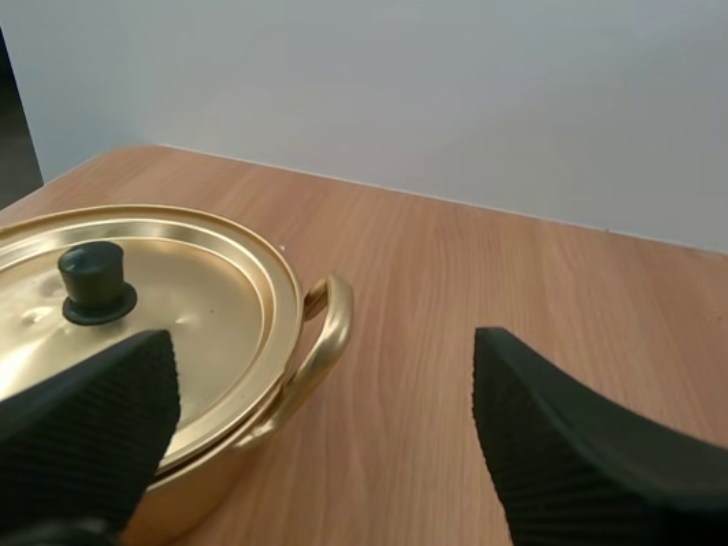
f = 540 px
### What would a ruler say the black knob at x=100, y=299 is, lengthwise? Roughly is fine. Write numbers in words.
Thirty-three millimetres.

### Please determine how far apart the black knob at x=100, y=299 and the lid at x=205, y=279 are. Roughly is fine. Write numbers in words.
Forty-five millimetres.

